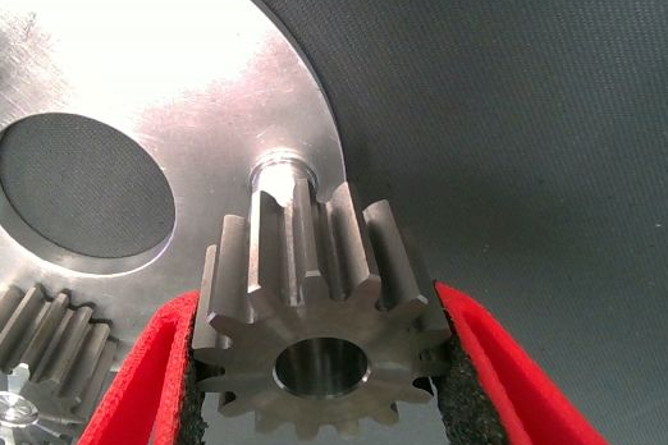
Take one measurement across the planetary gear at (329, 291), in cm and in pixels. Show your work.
Real size: about 4.7 cm
Edge pixels: (307, 437), (346, 183)
Size in pixels = sqrt((346 - 307)^2 + (437 - 183)^2) = 257 px
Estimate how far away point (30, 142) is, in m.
0.12
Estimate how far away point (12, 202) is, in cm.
13.5
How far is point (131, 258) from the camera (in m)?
0.14
